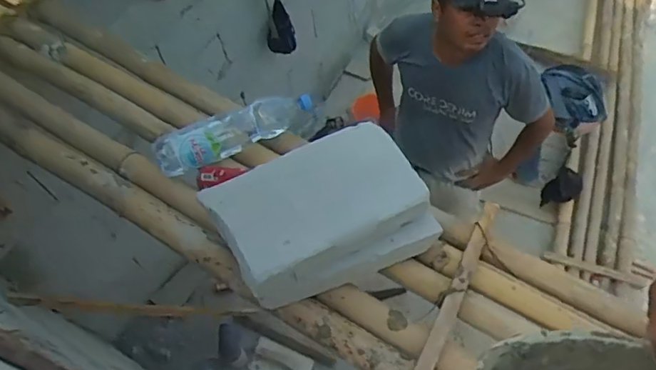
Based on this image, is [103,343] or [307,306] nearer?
[307,306]

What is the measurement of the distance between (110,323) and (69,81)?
1.271 meters

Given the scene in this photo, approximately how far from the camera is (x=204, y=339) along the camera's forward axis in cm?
264.0

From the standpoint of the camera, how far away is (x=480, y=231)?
3.397 ft

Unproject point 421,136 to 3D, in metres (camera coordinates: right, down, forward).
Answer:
(0.310, -0.163, 1.844)

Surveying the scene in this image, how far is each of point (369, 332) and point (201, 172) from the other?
0.479 metres

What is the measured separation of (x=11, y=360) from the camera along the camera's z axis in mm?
829

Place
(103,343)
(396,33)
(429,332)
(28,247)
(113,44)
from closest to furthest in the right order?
(429,332) → (113,44) → (396,33) → (28,247) → (103,343)

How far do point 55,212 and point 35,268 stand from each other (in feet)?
0.796

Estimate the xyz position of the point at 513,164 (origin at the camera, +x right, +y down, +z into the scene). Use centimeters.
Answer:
(70.2, -7.7, 209.9)

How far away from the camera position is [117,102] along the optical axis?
1367 mm

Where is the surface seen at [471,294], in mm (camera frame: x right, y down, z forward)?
(266, 202, 1023)

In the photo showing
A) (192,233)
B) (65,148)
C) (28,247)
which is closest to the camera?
(192,233)

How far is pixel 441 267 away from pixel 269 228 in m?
0.366

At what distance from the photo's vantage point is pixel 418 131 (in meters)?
1.842

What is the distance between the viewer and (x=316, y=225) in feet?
3.047

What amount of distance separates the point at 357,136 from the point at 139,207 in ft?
1.578

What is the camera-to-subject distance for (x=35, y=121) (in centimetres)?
137.1

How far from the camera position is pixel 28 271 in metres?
2.026

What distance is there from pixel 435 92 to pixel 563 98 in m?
0.990

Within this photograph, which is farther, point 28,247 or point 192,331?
point 192,331

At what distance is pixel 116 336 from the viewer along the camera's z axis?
240.8 centimetres

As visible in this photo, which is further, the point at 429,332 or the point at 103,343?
the point at 103,343
